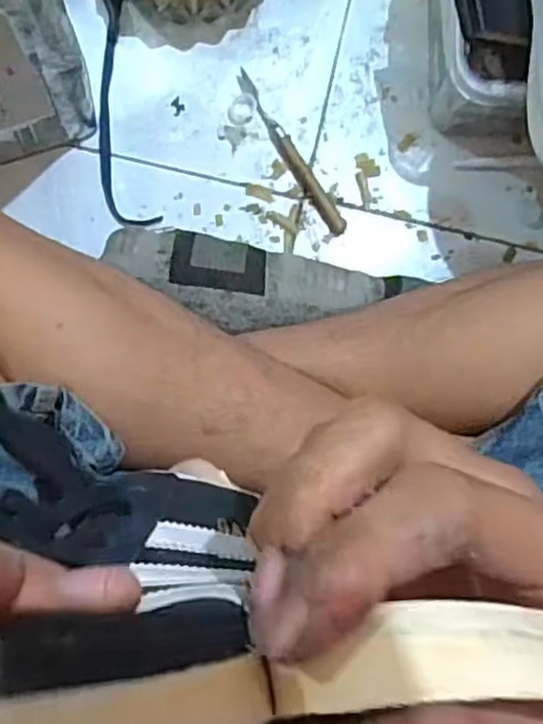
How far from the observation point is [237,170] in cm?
55.4

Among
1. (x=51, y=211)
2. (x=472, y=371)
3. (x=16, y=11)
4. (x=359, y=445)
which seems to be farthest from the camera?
(x=51, y=211)

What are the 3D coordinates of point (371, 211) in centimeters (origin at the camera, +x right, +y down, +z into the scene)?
(7.8, -11.9, 55.9)

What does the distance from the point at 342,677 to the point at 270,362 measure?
12.45 inches

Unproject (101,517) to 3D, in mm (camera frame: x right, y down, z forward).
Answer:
(-49, 44, 205)

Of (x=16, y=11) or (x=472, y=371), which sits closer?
(x=16, y=11)

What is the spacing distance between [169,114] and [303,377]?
249mm

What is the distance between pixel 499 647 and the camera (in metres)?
0.142

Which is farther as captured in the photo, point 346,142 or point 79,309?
point 346,142

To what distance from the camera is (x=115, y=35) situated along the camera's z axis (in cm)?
55.2

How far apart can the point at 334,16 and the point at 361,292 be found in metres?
0.240

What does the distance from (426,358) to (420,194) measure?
18.0 centimetres

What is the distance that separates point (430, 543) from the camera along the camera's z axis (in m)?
0.144

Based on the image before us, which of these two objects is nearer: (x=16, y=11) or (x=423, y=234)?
(x=16, y=11)

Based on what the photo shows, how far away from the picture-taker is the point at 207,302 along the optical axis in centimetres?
49.7

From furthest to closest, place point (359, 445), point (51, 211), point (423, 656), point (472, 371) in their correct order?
point (51, 211) > point (472, 371) > point (359, 445) > point (423, 656)

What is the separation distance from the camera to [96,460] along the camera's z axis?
384mm

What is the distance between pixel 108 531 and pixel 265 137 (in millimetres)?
424

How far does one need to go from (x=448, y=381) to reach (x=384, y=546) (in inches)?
12.48

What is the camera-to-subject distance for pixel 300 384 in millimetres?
451

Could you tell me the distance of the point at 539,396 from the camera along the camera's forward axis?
417 mm

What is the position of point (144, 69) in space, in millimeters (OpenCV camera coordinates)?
(-103, -238, 553)

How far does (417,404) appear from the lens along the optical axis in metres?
0.450
